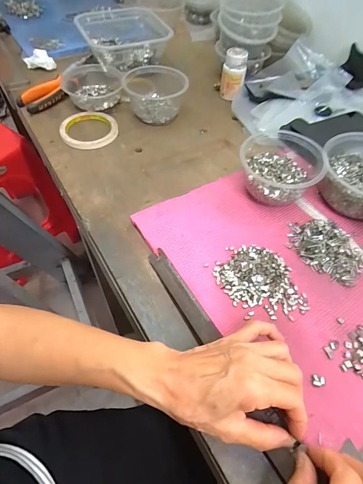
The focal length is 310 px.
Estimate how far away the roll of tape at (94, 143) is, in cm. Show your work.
Endpoints: (59, 131), (118, 131)
True size ≈ 10.5 cm
Size in pixels = 118 − 59 = 59 px
Depth = focal length × true size ÷ size in pixels = 310 × 10.5 ÷ 59 = 55.2 cm
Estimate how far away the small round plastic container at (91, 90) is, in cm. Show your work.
Endpoints: (60, 86), (121, 86)
True size ≈ 11.8 cm
Size in pixels = 121 − 60 = 61 px
Depth = focal length × true size ÷ size in pixels = 310 × 11.8 ÷ 61 = 60.0 cm
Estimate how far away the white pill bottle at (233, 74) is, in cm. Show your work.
Endpoints: (238, 47), (229, 100)
True size ≈ 10.7 cm
Size in pixels = √((238 − 229)² + (100 − 47)²) = 54 px
Depth = focal length × true size ÷ size in pixels = 310 × 10.7 ÷ 54 = 61.4 cm
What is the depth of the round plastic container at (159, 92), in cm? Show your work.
Endpoints: (123, 86), (188, 86)
True size ≈ 12.3 cm
Size in pixels = 188 − 123 = 65 px
Depth = focal length × true size ÷ size in pixels = 310 × 12.3 ÷ 65 = 58.7 cm
